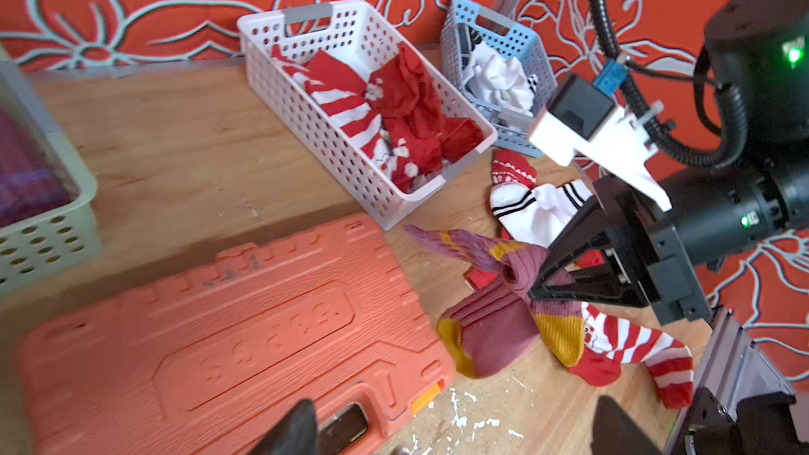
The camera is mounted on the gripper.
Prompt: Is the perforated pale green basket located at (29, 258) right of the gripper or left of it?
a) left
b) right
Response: a) left

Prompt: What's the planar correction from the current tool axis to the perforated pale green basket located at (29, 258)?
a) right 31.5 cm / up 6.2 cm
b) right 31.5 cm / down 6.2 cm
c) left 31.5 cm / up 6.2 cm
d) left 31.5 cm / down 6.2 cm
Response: d) left 31.5 cm / down 6.2 cm

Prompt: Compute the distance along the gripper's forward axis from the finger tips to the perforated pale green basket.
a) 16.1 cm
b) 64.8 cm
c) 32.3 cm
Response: a) 16.1 cm

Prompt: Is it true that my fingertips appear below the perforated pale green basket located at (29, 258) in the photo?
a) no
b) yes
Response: b) yes

